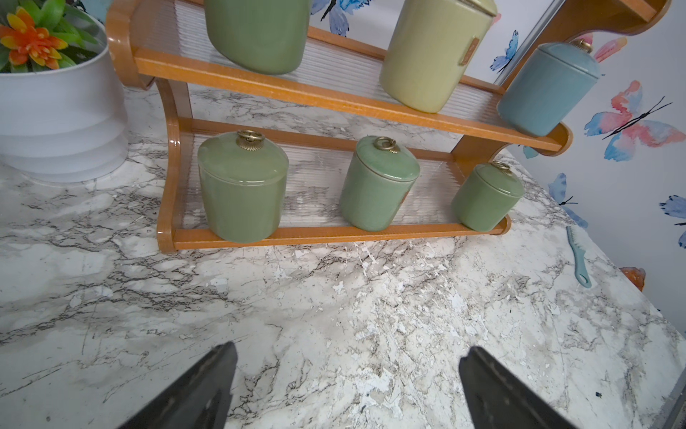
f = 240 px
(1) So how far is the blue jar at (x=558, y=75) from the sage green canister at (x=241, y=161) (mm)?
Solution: Estimated: 343 mm.
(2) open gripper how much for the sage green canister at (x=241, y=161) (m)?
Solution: About 0.071 m across.
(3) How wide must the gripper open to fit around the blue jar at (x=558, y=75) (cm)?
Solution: My estimate is 7.2 cm.
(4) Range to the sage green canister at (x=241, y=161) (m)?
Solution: The camera is 0.198 m from the sage green canister at (x=241, y=161).
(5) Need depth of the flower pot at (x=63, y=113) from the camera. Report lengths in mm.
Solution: About 194 mm from the camera.
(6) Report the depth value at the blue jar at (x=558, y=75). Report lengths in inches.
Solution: Close to 10.4 in.
